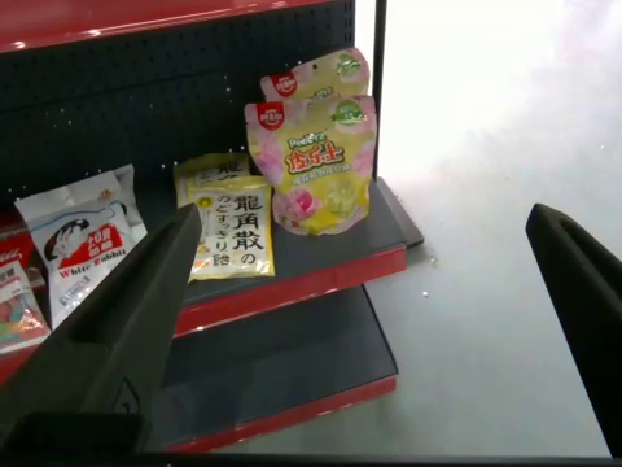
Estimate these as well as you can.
* **foreground pick, the spot at column 486, row 441 vs the spot at column 614, row 190:** the spot at column 486, row 441
* **the spot at column 474, row 34 observed depth:** 6.5 feet
* **distance camera to the spot at column 127, row 366:** 0.3 feet
* **nearest to cam (the spot at column 539, row 64|the spot at column 487, row 182):** the spot at column 487, row 182
* **the spot at column 617, row 226 depth:** 4.6 feet
* **range the spot at column 617, row 226 to the spot at column 127, row 366:** 5.6 feet
